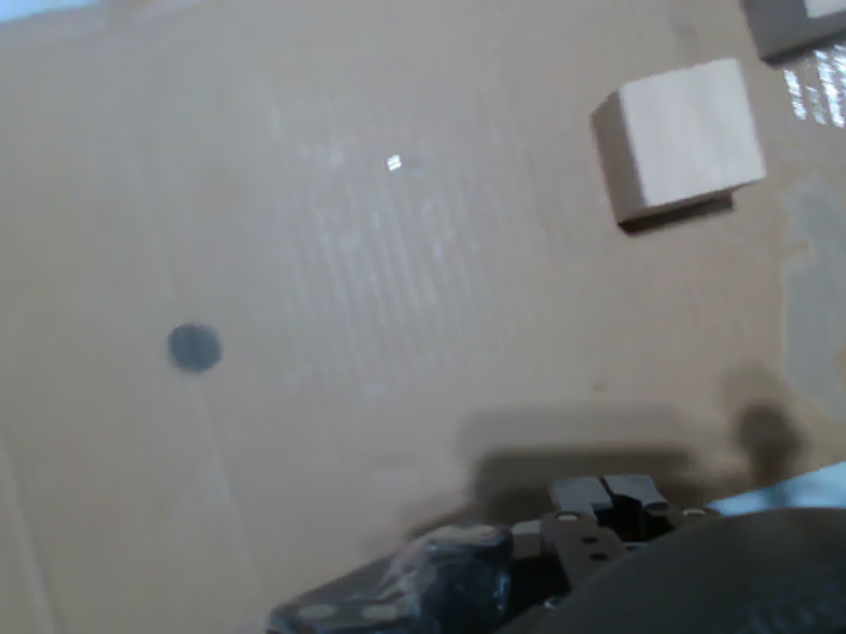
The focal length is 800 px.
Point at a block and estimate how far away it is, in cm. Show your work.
Location: (674, 122)
Endpoints: (602, 158), (753, 120)
Apparent span = √((753 − 602)² + (158 − 120)²) = 156 px
True span ≈ 6.3 cm
Distance = focal length × true span / apparent span = 800 × 6.3 / 156 = 32.3 cm
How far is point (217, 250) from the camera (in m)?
0.351
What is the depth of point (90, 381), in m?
0.346
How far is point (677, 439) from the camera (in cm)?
36.0
